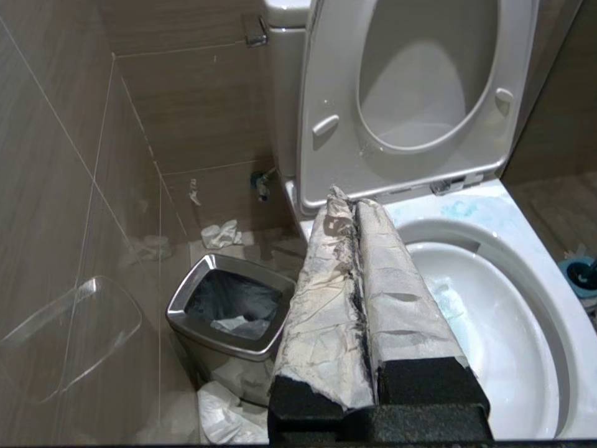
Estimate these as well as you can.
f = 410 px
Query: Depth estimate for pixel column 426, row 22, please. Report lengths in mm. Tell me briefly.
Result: About 558 mm.
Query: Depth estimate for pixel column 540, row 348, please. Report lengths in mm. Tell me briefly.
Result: About 614 mm.
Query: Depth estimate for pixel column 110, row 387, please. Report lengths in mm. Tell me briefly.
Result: About 515 mm.
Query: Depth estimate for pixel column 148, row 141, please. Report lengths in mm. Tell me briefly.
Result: About 952 mm.
